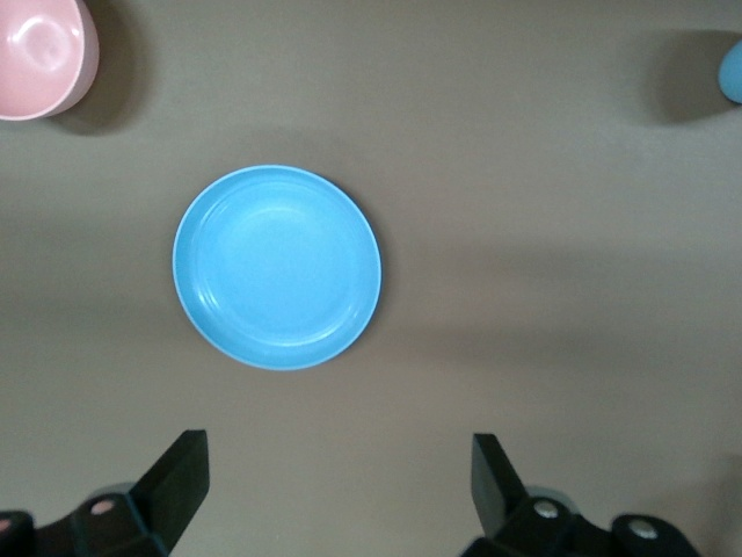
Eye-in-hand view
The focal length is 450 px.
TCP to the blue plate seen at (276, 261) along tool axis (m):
0.285
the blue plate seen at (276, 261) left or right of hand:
left
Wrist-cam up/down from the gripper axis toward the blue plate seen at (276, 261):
up
